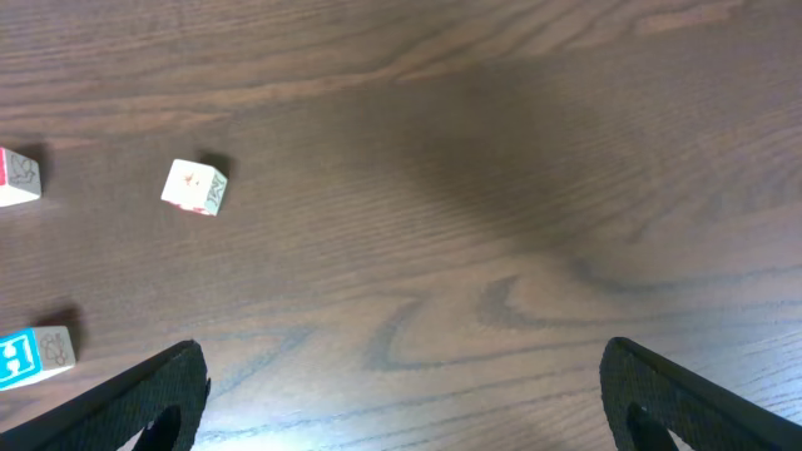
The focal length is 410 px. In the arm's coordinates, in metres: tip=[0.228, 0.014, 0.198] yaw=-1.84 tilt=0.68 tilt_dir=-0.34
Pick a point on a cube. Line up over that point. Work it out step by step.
Cube: pixel (20, 187)
Where the gripper would land: (383, 341)
Error right in the picture ≈ -0.257 m
Error up in the picture ≈ 0.104 m
Picture right, in the arm's axes = (cos(yaw), sin(yaw)) = (cos(-1.84), sin(-1.84)) = (-0.266, -0.964)
Picture up, in the arm's axes = (-sin(yaw), cos(yaw)) = (0.964, -0.266)
Move = error right × picture right + error up × picture up = -0.257 × (-0.266, -0.964) + 0.104 × (0.964, -0.266) = (0.169, 0.220) m
Goal = tip + move = (0.228, 0.014) + (0.169, 0.220) = (0.397, 0.234) m
Length of the move = √(0.169² + 0.220²) = 0.277 m
Lined up already (within 0.02 m)? 0.277 ≥ 0.02, so no
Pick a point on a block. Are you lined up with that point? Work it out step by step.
Block: pixel (196, 183)
Where the gripper would land: (383, 341)
Error right in the picture ≈ -0.133 m
Error up in the picture ≈ 0.107 m
Picture right, in the arm's axes = (cos(yaw), sin(yaw)) = (cos(-1.84), sin(-1.84)) = (-0.266, -0.964)
Picture up, in the arm's axes = (-sin(yaw), cos(yaw)) = (0.964, -0.266)
Move = error right × picture right + error up × picture up = -0.133 × (-0.266, -0.964) + 0.107 × (0.964, -0.266) = (0.139, 0.100) m
Goal = tip + move = (0.228, 0.014) + (0.139, 0.100) = (0.367, 0.114) m
Length of the move = √(0.139² + 0.100²) = 0.171 m
Lined up (within 0.02 m)? 0.171 ≥ 0.02, so no
